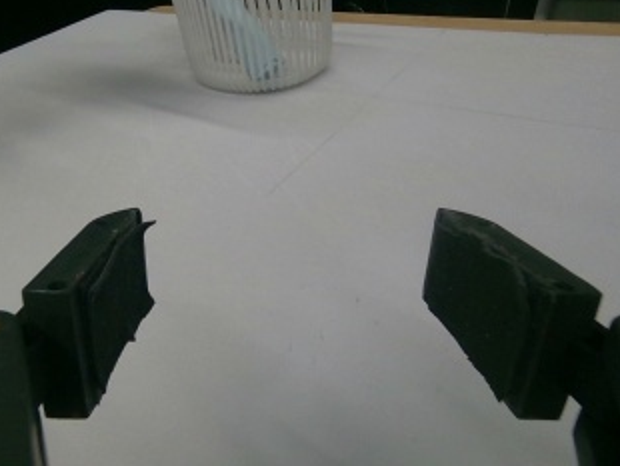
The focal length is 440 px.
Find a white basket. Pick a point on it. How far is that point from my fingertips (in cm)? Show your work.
Where the fingertips would meet: pixel (285, 251), depth ≈ 11.2 cm
White basket: pixel (257, 29), depth ≈ 30.6 cm
Ahead = object depth - fingertip depth = 30.6 - 11.2 = 19.4 cm
Right of the fingertips ≈ -0.5 cm
Down from the fingertips ≈ -14.5 cm
Distance = √(ahead² + right² + down²) = √(19.4² + (-0.5)² + (-14.5)²) = 24.2 cm
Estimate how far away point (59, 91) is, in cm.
41.7
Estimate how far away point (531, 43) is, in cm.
34.4
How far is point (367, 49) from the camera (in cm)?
38.3
